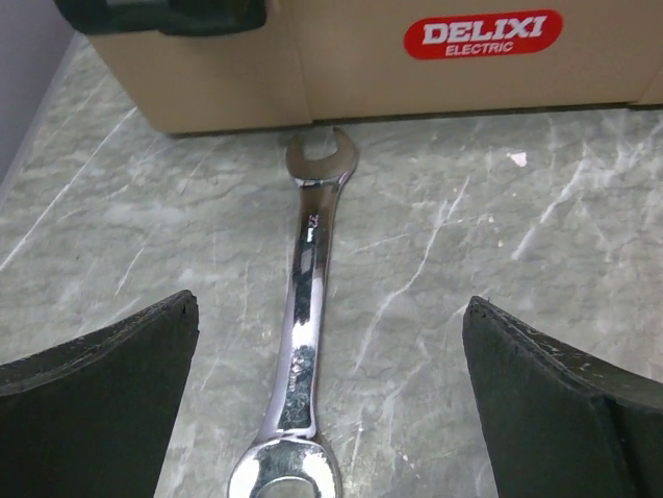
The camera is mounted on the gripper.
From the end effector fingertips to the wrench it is 3.5in.
